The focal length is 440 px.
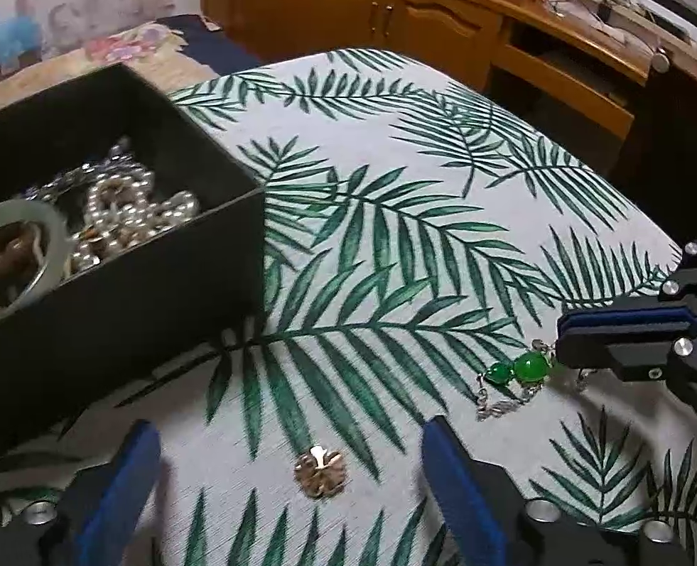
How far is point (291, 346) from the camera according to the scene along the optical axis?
152 millimetres

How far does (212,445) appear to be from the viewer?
0.124 m

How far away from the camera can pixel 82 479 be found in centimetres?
7.4

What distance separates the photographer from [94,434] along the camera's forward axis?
4.64 inches

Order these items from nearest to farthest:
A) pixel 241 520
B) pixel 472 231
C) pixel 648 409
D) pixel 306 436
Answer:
pixel 241 520
pixel 306 436
pixel 648 409
pixel 472 231

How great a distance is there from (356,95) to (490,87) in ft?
3.283

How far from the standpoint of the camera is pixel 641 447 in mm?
146

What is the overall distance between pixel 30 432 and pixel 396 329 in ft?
0.444

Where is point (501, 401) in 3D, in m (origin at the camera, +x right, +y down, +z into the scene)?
(0.057, 0.043, 0.151)

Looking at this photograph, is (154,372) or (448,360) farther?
(448,360)

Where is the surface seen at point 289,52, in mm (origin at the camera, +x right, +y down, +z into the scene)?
(-209, -922, 1565)

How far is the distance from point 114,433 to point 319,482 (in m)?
0.068

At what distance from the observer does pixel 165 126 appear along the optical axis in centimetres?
15.3

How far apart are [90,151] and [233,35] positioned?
76.21 inches

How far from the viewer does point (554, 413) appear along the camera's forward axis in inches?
5.96

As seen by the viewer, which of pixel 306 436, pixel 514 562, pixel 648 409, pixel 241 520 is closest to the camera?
pixel 514 562

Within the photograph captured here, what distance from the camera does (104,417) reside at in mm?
122

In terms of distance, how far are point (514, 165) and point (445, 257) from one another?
0.109 metres

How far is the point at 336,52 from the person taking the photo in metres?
0.333

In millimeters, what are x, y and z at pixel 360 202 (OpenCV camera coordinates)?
(6, -39, 207)

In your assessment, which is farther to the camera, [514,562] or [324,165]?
[324,165]

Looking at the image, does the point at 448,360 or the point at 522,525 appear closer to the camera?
the point at 522,525
